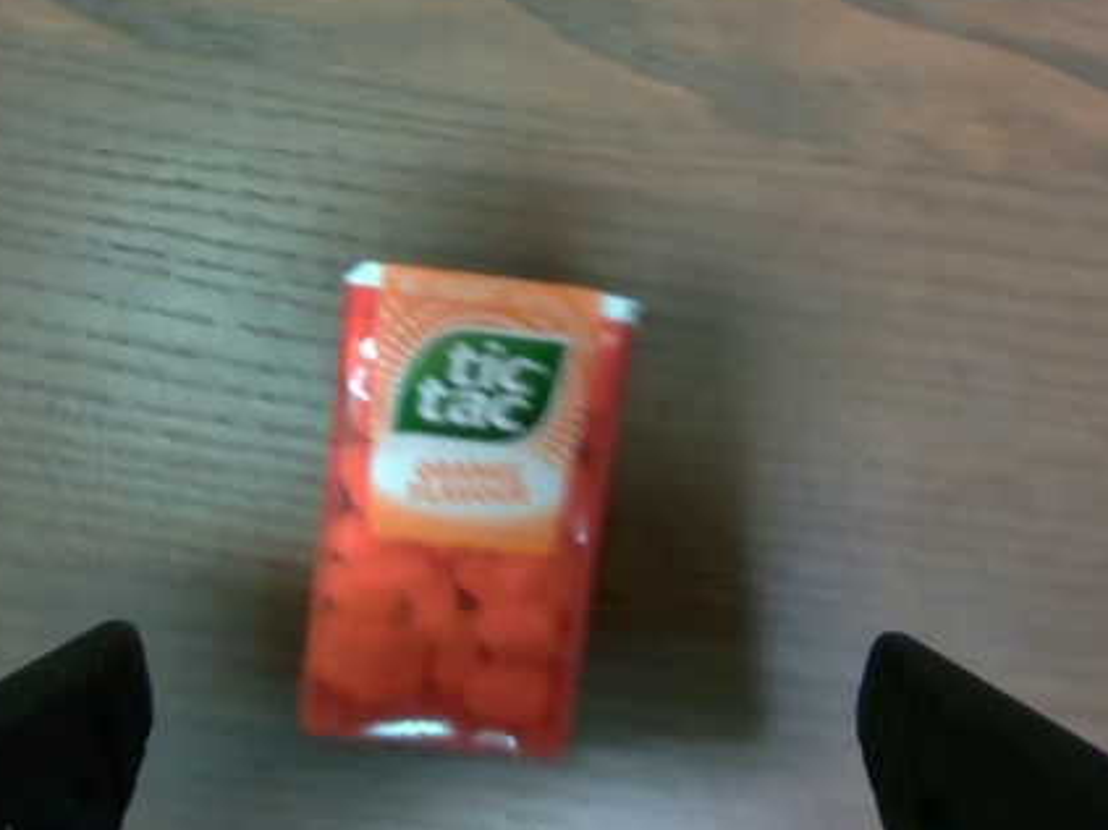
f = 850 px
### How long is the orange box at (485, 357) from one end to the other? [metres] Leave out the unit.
0.063

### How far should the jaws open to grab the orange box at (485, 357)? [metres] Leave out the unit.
0.037

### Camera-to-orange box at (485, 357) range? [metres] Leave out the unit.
0.109

